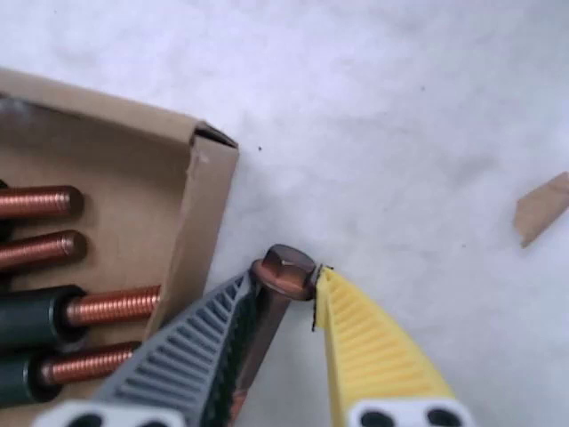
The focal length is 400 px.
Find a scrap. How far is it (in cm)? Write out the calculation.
Location: (543, 209)
Edge pixels: (529, 191), (555, 220)
Size in the image = √((555 - 529)² + (220 - 191)²) = 39 px
True size ≈ 1.3 cm
Distance = focal length · true size / size in the image = 400 · 1.3 / 39 = 13.3 cm
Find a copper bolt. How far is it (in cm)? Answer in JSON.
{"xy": [283, 272], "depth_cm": 11.9}
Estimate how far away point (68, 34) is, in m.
0.143
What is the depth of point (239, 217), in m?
0.148
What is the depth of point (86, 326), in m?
0.157
